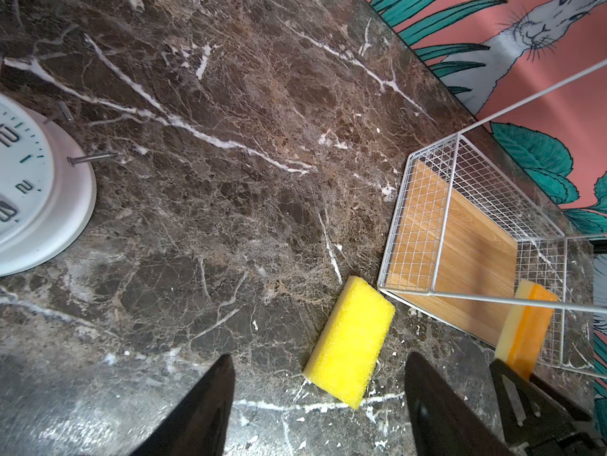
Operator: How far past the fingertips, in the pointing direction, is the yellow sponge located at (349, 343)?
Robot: 14cm
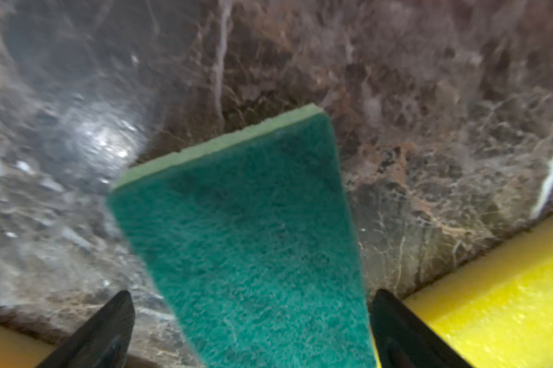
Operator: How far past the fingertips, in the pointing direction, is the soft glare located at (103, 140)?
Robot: 2cm
